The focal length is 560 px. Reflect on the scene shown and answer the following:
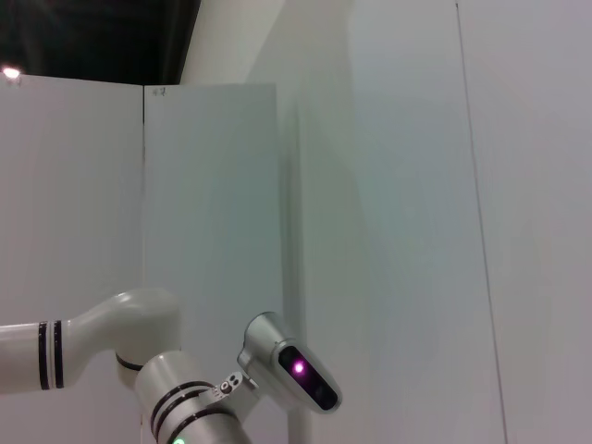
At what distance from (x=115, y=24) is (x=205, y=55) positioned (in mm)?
1353

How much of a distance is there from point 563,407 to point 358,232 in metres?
0.486

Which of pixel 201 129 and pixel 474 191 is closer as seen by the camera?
pixel 474 191

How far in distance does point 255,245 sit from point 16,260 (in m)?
0.534

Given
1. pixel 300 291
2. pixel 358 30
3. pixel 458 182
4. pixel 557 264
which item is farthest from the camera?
pixel 300 291

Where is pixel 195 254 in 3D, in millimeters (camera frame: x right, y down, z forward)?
(-247, 71, 1301)

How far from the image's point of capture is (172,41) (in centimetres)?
291.7

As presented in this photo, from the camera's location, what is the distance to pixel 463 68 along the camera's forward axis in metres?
0.716

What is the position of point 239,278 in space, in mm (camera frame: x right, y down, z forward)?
(-145, 126, 1285)

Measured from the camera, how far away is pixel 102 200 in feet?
4.376

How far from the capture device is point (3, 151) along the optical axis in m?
1.329

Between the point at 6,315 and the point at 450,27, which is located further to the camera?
the point at 6,315

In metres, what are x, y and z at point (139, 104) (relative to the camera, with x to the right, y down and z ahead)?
(-0.410, -0.300, 1.418)

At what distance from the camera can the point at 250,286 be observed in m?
1.281

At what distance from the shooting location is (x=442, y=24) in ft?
2.492

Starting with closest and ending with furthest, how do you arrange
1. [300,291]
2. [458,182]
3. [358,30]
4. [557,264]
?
[557,264], [458,182], [358,30], [300,291]

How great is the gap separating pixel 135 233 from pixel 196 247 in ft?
0.488

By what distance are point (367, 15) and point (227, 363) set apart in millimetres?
756

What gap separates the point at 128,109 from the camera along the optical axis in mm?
1409

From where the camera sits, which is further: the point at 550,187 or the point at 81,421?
the point at 81,421

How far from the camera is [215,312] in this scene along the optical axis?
4.111 ft

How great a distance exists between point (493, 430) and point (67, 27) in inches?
142.16

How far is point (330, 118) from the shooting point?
1.123m
